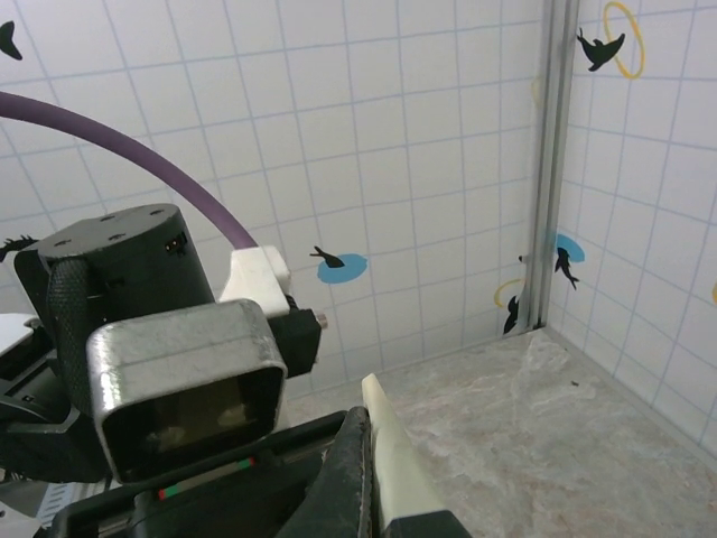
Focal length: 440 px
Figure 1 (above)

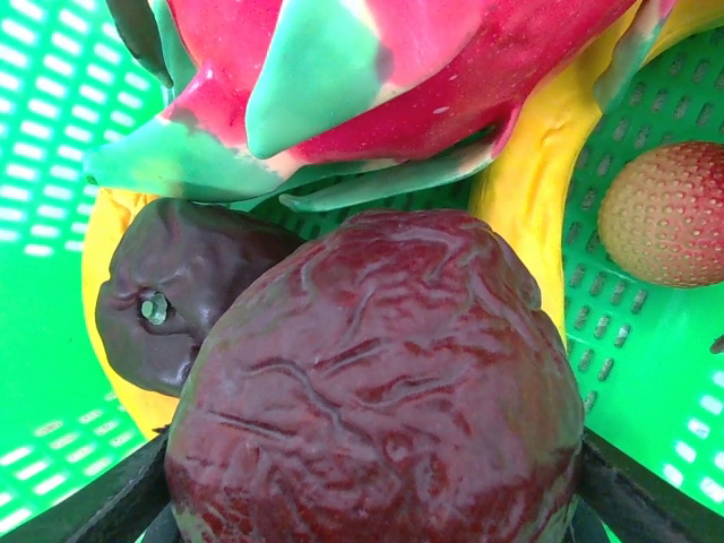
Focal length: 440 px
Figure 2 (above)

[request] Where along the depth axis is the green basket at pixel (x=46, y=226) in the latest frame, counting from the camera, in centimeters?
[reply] Looks like 14.9 cm.
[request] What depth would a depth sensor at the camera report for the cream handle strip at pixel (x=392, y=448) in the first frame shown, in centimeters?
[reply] It's 7.1 cm away.
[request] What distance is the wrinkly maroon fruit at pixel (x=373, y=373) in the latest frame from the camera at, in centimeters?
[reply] 6.4 cm from the camera.
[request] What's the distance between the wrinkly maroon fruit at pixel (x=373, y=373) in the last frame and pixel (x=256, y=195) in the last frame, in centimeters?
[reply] Around 6.2 cm.
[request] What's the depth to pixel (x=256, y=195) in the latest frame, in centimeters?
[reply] About 10.8 cm from the camera.
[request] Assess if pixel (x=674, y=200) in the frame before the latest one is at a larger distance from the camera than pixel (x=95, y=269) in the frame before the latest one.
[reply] Yep.
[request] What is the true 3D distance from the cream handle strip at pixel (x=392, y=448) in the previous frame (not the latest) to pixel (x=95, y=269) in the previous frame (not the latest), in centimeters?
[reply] That's roughly 14.3 cm.
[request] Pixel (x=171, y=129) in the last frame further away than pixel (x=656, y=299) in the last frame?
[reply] Nope.
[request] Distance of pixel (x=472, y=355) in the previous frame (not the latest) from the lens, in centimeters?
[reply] Estimated at 78.9 cm.
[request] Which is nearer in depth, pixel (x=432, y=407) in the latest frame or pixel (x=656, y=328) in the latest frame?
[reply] I'd say pixel (x=432, y=407) in the latest frame.
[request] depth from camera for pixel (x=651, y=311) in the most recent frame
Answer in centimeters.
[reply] 13.2 cm.
